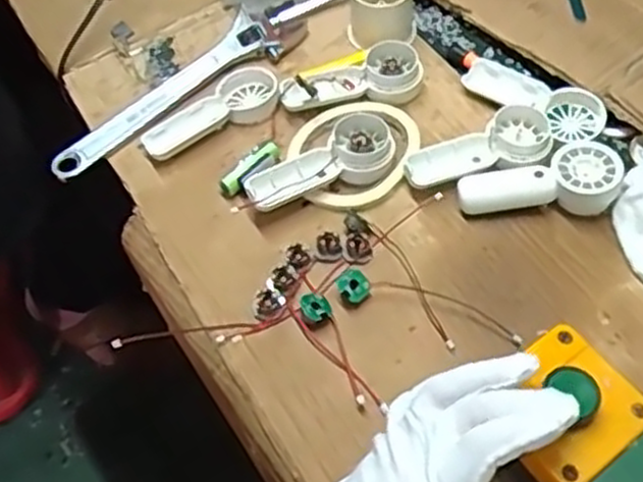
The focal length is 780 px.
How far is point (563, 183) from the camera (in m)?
0.522
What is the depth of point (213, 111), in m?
0.586
